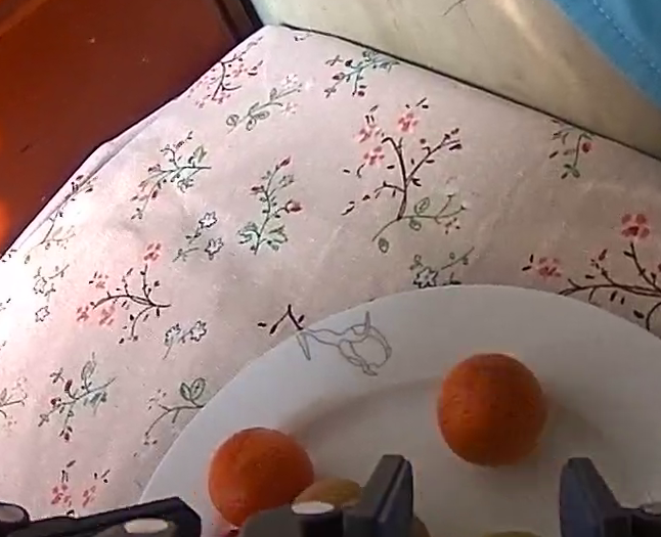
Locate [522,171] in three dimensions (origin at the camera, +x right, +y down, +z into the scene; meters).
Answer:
(0.070, -0.036, 0.273)

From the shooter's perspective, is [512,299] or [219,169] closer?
[512,299]

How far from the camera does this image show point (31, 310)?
1.207 feet

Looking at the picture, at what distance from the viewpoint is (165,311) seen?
0.321m

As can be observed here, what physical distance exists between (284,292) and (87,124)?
19.8cm

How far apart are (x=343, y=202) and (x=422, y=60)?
0.083 m

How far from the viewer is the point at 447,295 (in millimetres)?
241

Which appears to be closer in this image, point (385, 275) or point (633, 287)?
point (633, 287)

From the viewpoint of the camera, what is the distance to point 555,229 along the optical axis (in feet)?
0.829

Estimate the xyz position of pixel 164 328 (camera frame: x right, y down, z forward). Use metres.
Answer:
(-0.071, 0.025, 0.315)

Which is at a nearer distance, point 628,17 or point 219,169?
point 628,17

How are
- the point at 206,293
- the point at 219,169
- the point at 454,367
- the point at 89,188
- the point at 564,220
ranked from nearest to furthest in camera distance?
1. the point at 454,367
2. the point at 564,220
3. the point at 206,293
4. the point at 219,169
5. the point at 89,188

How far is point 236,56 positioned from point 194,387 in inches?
8.59

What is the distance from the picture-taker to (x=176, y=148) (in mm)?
396

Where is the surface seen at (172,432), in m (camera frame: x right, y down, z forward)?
(-0.060, 0.060, 0.275)

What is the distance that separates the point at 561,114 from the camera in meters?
0.282

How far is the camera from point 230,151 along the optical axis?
37.2 cm

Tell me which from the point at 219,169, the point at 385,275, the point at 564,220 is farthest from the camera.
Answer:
the point at 219,169

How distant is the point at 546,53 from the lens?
265 millimetres

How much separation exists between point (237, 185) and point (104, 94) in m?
0.127

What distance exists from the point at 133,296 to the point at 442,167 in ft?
0.489

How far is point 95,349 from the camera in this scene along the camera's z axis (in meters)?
0.329

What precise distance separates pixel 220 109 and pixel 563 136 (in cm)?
19.7
